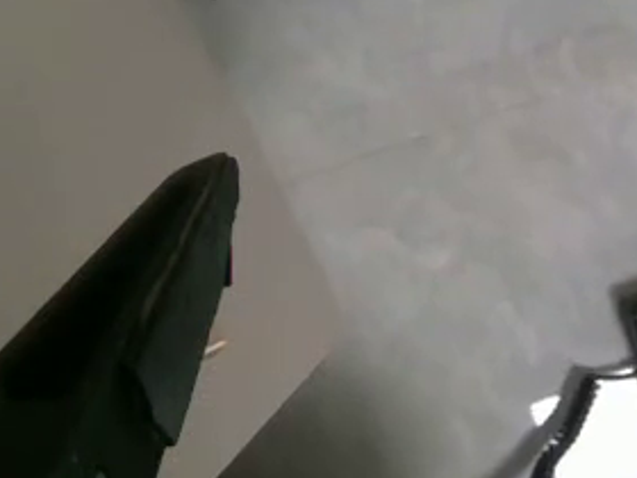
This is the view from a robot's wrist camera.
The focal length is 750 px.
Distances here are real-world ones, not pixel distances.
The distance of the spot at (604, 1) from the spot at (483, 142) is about 0.195 meters.
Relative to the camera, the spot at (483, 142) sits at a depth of 0.748 meters.
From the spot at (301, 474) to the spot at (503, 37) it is 0.490 meters.
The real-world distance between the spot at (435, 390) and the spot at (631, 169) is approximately 0.305 meters.
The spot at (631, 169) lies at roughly 0.731 meters from the camera.
